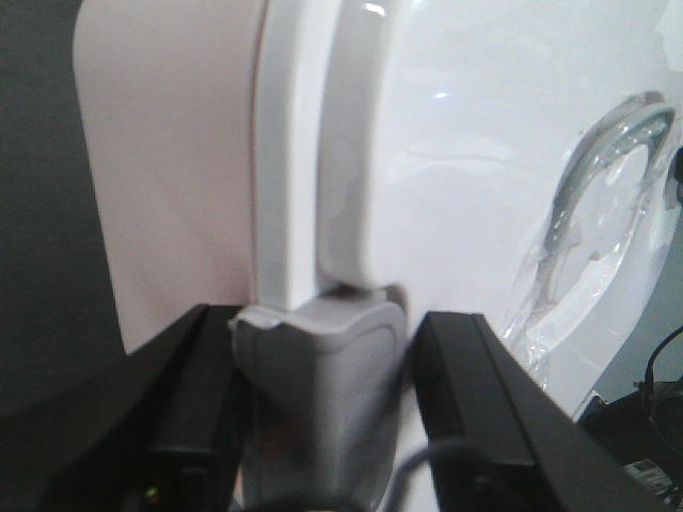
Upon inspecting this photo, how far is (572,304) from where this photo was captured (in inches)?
10.62

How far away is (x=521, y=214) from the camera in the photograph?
0.506 ft

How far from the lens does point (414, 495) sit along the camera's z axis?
188 millimetres

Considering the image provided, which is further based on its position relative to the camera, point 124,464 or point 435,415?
point 435,415

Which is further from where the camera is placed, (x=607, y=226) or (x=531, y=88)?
(x=607, y=226)

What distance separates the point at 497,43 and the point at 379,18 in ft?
0.125

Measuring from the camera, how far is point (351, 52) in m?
0.079

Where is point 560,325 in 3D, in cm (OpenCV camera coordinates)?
(12.0, 4.8, 27.2)

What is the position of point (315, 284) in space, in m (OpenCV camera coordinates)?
(-0.002, 0.009, 0.094)

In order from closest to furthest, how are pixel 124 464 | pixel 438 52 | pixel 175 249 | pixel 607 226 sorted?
pixel 124 464
pixel 438 52
pixel 175 249
pixel 607 226

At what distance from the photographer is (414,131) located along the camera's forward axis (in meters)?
0.095

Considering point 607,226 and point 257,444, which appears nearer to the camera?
point 257,444

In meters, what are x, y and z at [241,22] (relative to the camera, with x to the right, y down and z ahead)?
(-0.013, -0.031, 0.079)

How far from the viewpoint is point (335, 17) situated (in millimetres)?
77

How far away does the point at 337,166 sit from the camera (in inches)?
3.38

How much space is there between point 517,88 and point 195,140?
73mm

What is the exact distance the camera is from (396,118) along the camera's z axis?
8.9 centimetres

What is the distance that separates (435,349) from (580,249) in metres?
0.147

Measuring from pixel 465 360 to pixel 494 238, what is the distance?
62 mm

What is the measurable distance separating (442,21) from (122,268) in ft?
0.324

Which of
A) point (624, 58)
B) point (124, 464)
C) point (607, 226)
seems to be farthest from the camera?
point (607, 226)

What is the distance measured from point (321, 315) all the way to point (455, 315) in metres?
0.032

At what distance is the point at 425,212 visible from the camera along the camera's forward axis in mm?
108
